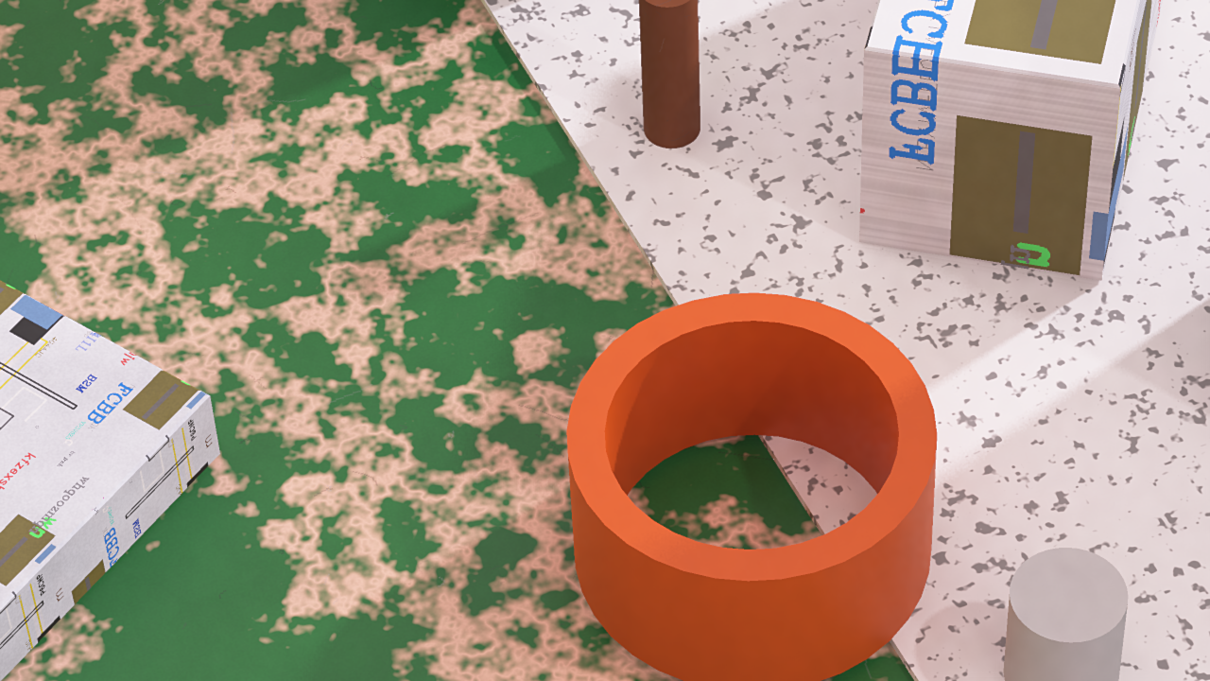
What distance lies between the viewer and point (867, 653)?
1.01 meters

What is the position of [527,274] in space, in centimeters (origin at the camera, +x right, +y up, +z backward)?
(-2.2, 1.9, -110.9)

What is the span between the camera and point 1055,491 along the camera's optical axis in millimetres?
1048

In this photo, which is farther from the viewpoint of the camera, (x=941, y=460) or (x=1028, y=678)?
(x=941, y=460)

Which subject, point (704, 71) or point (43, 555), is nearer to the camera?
point (43, 555)

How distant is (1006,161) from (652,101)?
113mm

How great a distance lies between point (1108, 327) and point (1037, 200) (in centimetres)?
4.2

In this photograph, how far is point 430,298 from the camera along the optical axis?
3.622ft

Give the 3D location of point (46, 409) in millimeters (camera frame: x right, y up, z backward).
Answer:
(-151, -18, -1048)

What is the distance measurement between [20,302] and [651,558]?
20.8 centimetres

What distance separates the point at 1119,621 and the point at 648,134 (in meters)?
0.24

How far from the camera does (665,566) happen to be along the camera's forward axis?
38.47 inches

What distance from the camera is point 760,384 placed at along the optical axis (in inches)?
41.24

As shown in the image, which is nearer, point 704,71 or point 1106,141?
point 1106,141

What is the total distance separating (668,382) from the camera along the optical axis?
1.04 m

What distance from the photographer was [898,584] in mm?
1003

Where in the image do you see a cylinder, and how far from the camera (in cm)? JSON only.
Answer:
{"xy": [1065, 619], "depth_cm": 97.9}

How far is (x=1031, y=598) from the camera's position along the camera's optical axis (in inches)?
38.71
